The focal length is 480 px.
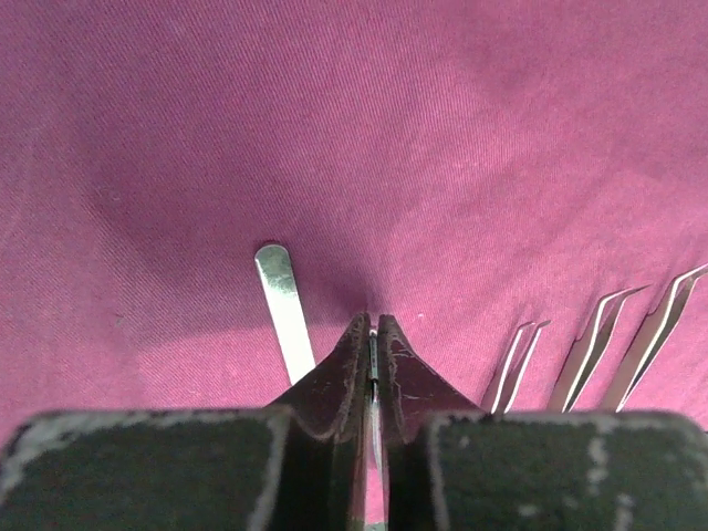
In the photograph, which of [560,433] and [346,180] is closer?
[560,433]

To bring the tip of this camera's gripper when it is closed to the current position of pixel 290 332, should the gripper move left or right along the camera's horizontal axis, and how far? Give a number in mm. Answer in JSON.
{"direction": "left", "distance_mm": 26}

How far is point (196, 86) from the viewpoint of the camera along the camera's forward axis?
100 millimetres

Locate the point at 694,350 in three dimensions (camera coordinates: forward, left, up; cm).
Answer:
(23.1, -17.3, -4.3)

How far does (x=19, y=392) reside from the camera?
132 millimetres

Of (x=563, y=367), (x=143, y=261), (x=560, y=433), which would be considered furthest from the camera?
(x=563, y=367)

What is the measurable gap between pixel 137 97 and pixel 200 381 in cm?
8.6

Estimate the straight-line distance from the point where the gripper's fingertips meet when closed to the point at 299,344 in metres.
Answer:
0.025

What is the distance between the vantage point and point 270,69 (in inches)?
4.00

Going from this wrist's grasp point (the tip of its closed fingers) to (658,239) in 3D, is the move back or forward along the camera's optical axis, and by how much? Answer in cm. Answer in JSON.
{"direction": "forward", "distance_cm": 2.2}

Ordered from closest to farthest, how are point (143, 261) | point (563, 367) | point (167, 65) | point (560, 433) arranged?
point (560, 433) → point (167, 65) → point (143, 261) → point (563, 367)

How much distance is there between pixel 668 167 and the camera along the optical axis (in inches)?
5.95

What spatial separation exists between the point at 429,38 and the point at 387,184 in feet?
0.120

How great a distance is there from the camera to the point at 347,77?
107mm

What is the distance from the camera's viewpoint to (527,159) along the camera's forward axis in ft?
0.439

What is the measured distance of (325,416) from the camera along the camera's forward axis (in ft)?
0.239

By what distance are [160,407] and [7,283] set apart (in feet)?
0.190

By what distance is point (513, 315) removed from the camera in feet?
0.570

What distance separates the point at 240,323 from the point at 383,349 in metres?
0.049

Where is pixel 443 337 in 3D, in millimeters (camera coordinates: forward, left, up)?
(169, -32, -26)

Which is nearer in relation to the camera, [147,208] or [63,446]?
[63,446]

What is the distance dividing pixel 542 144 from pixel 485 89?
2.7cm

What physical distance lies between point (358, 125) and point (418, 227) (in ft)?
0.120

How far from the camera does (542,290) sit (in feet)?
0.557

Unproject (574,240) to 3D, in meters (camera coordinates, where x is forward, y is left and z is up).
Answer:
(0.159, -0.076, 0.009)

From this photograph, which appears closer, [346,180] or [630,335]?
[346,180]

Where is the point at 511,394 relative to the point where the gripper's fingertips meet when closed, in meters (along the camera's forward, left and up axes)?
(0.048, -0.060, -0.036)
